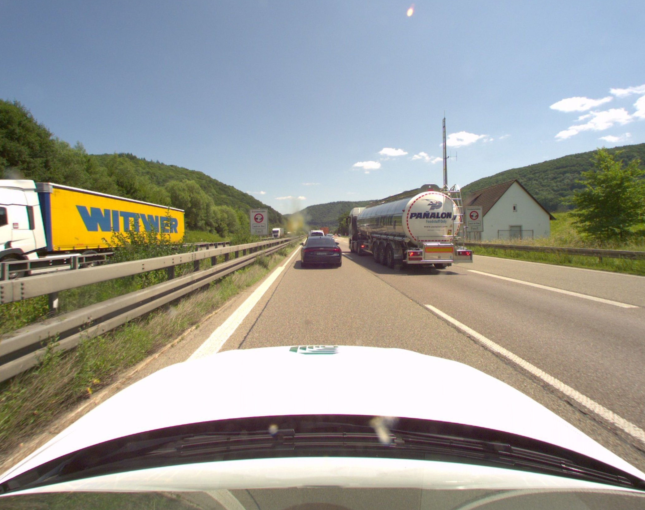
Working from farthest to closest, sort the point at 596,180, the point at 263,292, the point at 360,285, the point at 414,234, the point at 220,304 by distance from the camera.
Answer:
the point at 596,180
the point at 414,234
the point at 360,285
the point at 263,292
the point at 220,304

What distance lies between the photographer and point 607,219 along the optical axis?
1859 centimetres

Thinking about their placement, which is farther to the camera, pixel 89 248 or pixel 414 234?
pixel 89 248

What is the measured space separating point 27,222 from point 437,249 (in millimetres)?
15388

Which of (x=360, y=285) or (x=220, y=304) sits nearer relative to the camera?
(x=220, y=304)

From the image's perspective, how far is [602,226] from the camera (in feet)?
57.7

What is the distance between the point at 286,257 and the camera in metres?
20.0

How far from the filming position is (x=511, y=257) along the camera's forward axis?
57.4 feet

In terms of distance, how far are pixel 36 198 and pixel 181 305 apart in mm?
11613

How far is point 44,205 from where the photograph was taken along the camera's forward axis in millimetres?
11981

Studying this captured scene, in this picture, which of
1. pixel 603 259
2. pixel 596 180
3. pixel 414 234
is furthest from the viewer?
pixel 596 180

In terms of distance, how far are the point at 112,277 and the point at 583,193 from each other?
2303 cm

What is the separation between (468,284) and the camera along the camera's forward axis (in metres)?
8.90

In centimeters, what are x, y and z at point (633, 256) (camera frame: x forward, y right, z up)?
(1137, 1116, -3)

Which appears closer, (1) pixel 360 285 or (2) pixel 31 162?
(1) pixel 360 285

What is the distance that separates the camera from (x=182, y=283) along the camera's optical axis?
17.9ft

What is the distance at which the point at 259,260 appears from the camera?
1218cm

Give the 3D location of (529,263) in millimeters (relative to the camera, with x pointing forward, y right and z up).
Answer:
(14862, 9816, -366)

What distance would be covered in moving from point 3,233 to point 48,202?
223cm

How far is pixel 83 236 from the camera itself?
1392 centimetres

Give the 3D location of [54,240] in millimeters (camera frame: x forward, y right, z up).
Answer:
(12401, -11537, 630)

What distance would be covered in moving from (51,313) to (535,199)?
3846 centimetres

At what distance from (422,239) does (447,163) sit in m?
41.4
